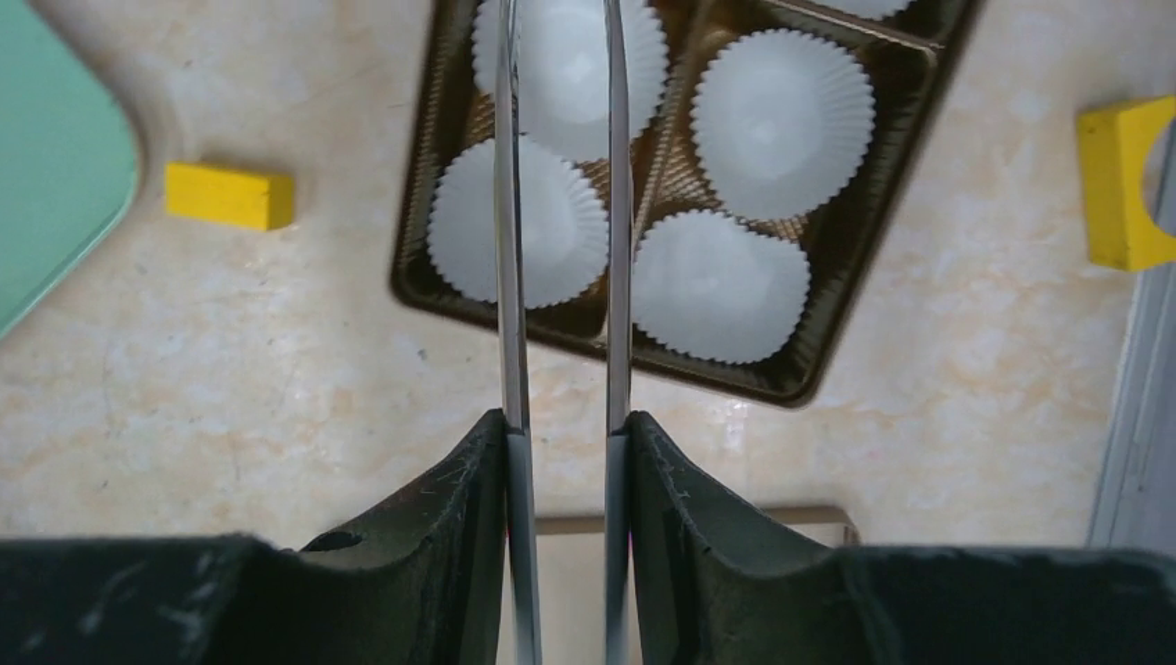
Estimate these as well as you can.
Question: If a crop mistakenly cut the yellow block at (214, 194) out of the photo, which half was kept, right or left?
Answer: right

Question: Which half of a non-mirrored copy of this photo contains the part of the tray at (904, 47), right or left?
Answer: right

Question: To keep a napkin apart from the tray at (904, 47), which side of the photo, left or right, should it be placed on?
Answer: left

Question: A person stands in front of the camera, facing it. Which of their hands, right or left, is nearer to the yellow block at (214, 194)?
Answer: right

